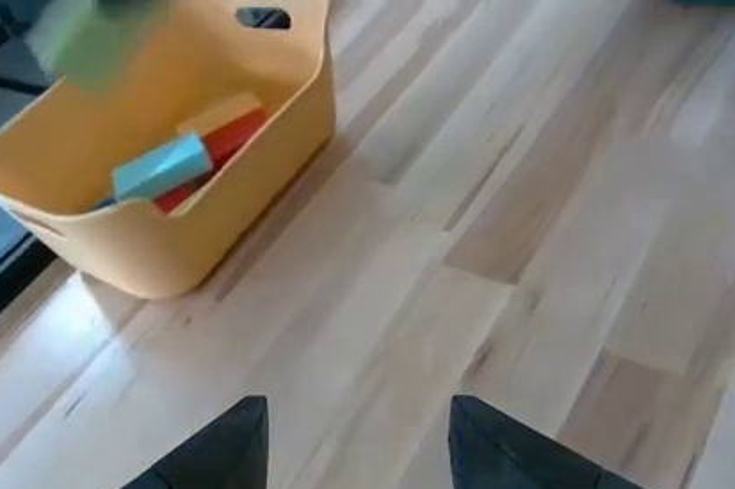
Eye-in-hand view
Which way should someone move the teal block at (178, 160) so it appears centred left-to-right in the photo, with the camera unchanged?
Right
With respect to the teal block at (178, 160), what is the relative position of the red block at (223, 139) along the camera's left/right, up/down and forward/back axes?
Right by 0.8 inches, up by 0.9 inches, forward by 1.3 inches
